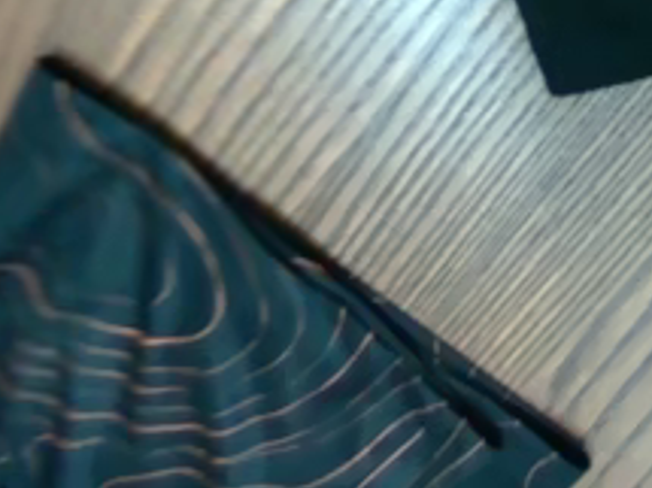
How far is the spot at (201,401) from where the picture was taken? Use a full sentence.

The estimated depth of the spot at (201,401) from the camera is 34cm.

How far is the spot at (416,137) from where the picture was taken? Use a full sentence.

The estimated depth of the spot at (416,137) from the camera is 29cm.

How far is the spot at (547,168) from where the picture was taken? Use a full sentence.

The estimated depth of the spot at (547,168) from the camera is 28cm.

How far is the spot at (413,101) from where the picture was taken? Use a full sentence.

The estimated depth of the spot at (413,101) from the camera is 28cm.

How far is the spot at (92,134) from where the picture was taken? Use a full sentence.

The estimated depth of the spot at (92,134) from the camera is 30cm.

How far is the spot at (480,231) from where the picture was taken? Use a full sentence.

The estimated depth of the spot at (480,231) from the camera is 29cm.

